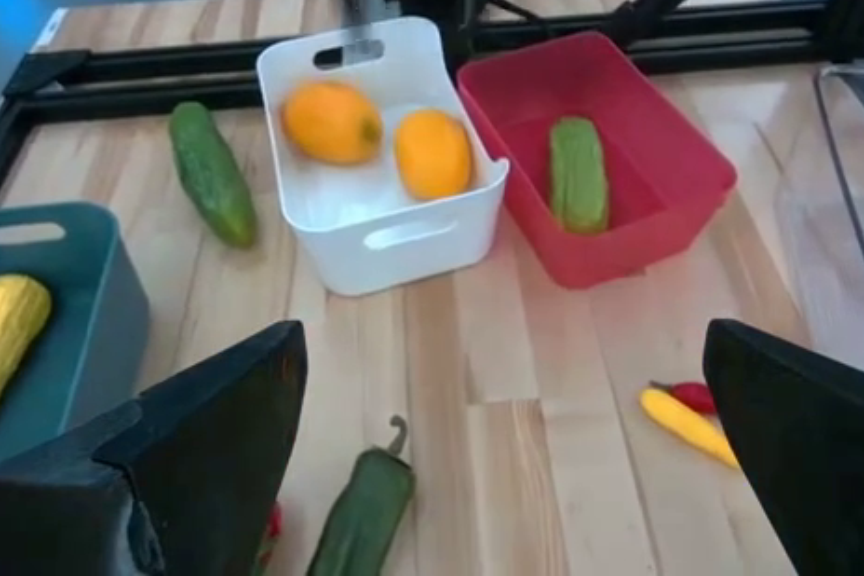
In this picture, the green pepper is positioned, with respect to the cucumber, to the right.
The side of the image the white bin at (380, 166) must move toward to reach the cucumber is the left.
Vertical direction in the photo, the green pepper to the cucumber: up.
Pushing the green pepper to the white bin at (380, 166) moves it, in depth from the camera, farther
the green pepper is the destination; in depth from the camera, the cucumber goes closer
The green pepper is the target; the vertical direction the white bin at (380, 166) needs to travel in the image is down.
